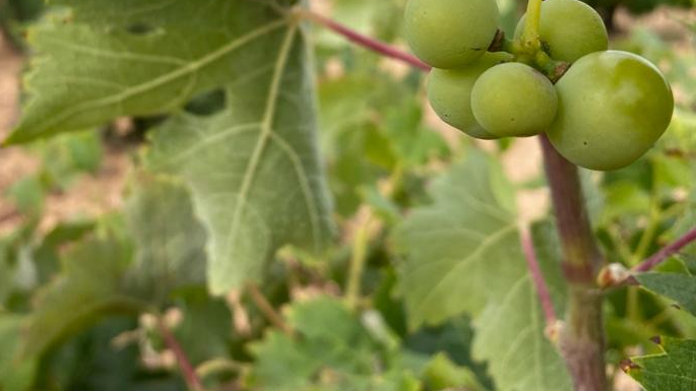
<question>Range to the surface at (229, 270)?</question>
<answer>It's roughly 23.9 cm from the lens.</answer>
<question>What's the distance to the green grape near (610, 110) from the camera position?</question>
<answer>The depth is 13.9 cm.</answer>
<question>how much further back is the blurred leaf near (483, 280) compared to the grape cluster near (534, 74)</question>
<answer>Around 10.8 cm, I think.</answer>
